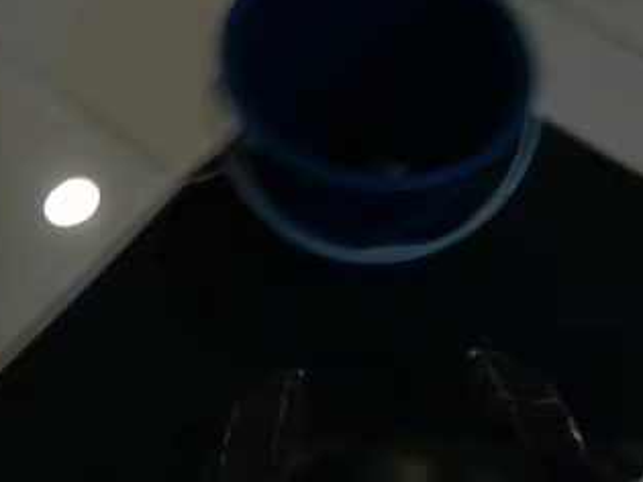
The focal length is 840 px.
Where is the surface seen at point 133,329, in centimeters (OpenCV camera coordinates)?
(-19.7, 9.4, 86.5)

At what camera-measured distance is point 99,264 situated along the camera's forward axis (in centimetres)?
90.1

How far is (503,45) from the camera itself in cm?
71.3

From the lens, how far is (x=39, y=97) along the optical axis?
3.333 ft

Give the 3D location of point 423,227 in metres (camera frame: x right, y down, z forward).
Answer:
(0.088, -0.011, 0.710)

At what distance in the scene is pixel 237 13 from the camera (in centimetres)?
73.0

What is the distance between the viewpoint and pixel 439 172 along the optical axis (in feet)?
2.10

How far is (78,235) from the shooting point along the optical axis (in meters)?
0.92

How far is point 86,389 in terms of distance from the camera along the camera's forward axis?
830mm

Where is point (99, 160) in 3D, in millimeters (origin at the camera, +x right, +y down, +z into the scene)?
(-262, -95, 971)

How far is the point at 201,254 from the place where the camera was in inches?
35.75

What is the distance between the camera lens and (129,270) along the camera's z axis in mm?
897
